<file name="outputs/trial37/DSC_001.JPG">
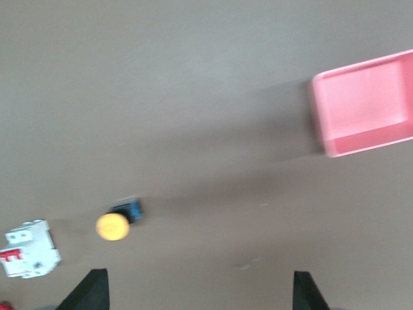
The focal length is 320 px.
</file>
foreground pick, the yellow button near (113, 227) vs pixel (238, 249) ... the yellow button near (113, 227)
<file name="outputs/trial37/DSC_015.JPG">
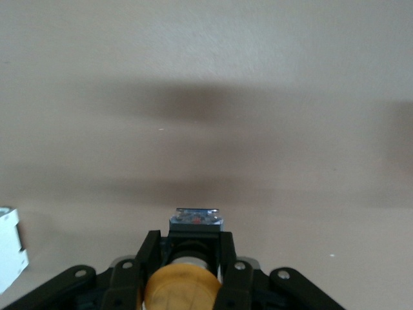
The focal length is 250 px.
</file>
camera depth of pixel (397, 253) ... 27.7 cm
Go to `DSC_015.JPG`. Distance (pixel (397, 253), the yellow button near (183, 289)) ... 28.1 cm
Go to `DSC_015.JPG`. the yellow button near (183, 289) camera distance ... 11.2 cm
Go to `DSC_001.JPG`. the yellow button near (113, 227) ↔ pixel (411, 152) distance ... 44.7 cm
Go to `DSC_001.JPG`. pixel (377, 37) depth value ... 43.2 cm
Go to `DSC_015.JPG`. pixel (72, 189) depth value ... 25.3 cm
